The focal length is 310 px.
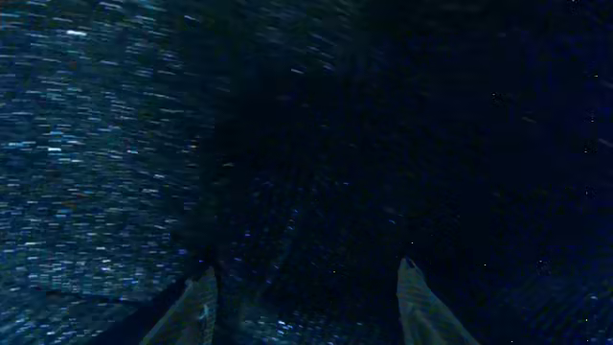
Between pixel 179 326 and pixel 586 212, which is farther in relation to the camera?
pixel 586 212

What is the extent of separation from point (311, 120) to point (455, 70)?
0.038 meters

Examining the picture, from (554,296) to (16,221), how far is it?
0.162 meters

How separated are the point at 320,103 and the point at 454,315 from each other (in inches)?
2.20

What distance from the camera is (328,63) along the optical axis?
0.258 feet

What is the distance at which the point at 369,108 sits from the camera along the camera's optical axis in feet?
0.262

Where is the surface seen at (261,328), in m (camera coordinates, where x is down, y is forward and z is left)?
(0.048, 0.094, 0.013)

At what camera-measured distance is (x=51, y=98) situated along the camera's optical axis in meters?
0.085

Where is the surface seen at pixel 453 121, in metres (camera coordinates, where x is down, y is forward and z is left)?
(-0.013, 0.080, -0.039)

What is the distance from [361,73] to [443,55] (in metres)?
0.021

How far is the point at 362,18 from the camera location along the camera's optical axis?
77 millimetres

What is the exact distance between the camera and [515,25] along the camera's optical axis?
0.254 ft

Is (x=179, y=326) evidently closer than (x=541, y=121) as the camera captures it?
Yes

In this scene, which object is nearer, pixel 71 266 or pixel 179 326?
pixel 179 326

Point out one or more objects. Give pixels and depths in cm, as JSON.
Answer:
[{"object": "speckled black fabric", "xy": [316, 144], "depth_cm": 8.2}]

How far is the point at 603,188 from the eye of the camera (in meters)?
0.100

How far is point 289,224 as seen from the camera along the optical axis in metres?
0.087

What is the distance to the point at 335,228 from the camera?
0.086m
